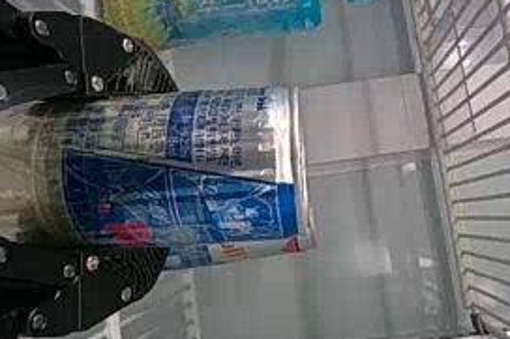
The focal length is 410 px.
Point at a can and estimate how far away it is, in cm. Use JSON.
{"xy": [167, 171], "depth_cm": 12.3}
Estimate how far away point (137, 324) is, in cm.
43.4
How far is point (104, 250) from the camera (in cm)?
13.1
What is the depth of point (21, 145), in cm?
13.1
